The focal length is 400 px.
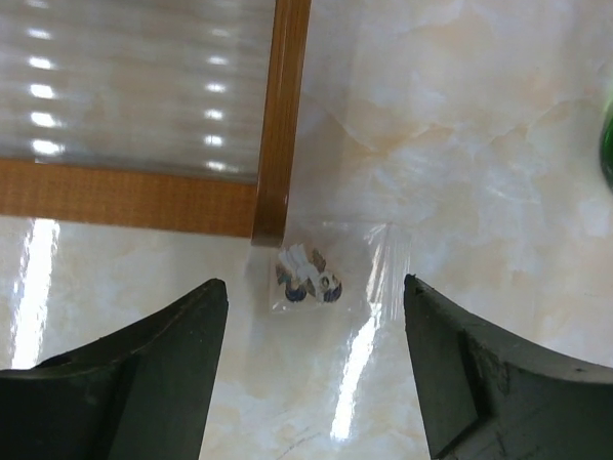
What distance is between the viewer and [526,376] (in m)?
0.060

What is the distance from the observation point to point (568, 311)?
7.46 inches

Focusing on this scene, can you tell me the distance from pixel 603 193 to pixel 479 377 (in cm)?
15.6

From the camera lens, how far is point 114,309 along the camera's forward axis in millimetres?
168

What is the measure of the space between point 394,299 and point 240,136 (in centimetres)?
9.7

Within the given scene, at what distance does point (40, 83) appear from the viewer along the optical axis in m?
0.153

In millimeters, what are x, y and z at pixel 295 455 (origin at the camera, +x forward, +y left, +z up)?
(185, 5, -105)

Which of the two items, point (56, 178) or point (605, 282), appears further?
point (605, 282)

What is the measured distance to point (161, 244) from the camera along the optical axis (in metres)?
0.166

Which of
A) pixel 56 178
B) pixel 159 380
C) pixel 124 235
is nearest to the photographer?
pixel 159 380

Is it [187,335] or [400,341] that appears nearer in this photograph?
[187,335]

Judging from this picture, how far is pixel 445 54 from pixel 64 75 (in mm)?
153

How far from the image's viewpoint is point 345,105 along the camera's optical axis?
0.548 feet

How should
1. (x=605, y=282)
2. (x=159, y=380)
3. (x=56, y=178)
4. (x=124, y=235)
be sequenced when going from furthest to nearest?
1. (x=605, y=282)
2. (x=124, y=235)
3. (x=56, y=178)
4. (x=159, y=380)

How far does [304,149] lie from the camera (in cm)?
16.8

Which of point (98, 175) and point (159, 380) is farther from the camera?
point (98, 175)

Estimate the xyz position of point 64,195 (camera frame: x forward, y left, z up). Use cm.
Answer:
(14.0, 8.5, 1.2)

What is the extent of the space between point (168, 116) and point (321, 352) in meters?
0.119

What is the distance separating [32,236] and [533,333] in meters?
0.226

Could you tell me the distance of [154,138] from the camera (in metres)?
0.160

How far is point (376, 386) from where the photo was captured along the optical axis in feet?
0.605

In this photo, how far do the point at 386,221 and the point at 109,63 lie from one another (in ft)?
0.423

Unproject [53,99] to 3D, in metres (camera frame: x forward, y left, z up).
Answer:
(0.154, 0.098, 0.050)
